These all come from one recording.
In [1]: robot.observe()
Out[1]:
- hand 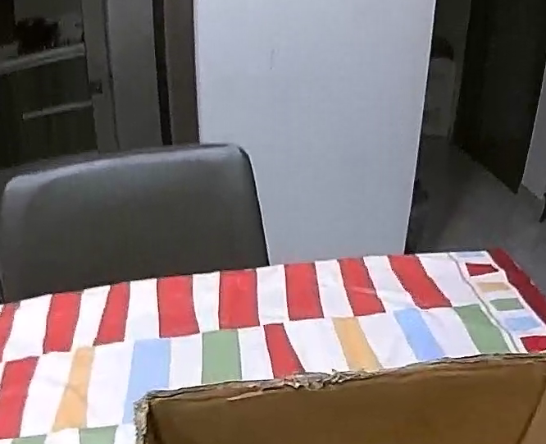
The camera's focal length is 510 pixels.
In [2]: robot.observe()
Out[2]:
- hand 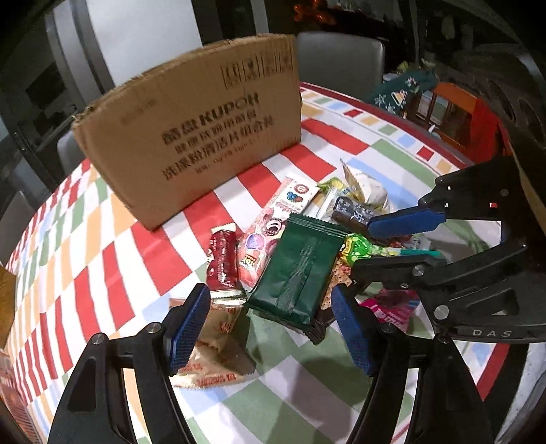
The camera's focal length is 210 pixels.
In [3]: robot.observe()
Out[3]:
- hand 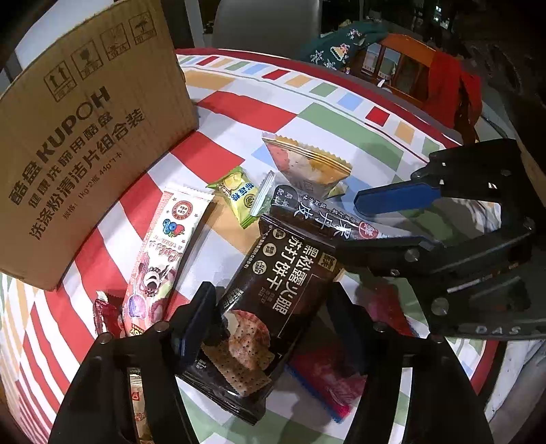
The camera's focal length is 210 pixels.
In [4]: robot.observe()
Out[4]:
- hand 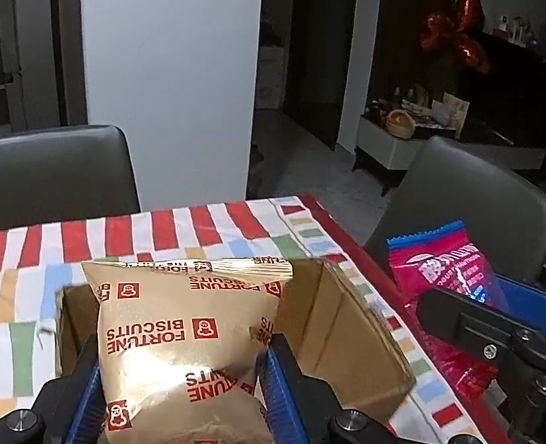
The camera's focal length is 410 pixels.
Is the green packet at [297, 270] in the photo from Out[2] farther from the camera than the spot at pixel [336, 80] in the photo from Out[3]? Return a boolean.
False
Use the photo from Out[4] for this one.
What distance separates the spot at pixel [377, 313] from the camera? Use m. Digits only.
0.304
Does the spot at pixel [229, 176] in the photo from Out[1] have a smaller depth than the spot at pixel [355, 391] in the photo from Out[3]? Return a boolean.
False
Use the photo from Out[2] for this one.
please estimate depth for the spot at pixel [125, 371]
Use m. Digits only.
0.133
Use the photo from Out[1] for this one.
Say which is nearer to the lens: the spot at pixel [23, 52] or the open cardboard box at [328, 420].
open cardboard box at [328, 420]
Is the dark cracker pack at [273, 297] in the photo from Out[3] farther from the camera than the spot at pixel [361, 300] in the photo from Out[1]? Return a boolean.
False
